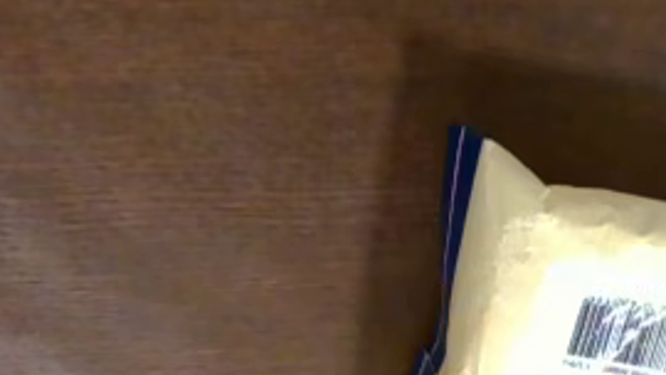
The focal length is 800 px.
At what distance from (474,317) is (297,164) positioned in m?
0.058

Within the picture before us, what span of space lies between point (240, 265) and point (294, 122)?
1.58 inches

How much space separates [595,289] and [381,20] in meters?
0.077

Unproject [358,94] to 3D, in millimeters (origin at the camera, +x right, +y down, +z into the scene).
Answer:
(7, -22, 190)

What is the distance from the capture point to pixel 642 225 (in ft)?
0.535

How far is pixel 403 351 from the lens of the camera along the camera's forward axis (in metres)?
0.212

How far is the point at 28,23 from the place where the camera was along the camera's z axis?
19.1 cm

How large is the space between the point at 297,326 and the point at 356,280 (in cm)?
2.1

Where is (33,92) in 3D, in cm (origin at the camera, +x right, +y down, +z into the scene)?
(-6.9, -2.2, 19.7)

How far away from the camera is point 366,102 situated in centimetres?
19.0

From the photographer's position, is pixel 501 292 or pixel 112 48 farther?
pixel 112 48

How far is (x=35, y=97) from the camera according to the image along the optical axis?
0.197 metres

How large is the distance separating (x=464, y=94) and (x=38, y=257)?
0.114 meters

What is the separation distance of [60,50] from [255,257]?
0.067 m

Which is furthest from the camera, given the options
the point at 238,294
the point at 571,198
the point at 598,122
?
the point at 238,294

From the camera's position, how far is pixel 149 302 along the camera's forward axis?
0.212 m

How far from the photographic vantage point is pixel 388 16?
0.183m

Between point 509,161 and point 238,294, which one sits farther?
point 238,294

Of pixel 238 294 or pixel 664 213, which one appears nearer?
pixel 664 213

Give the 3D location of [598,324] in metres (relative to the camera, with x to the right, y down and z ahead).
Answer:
(0.057, 0.029, 0.167)

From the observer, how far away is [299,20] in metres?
0.186

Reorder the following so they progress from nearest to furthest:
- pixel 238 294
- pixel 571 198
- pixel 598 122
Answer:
pixel 571 198, pixel 598 122, pixel 238 294

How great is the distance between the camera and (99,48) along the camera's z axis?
192 mm
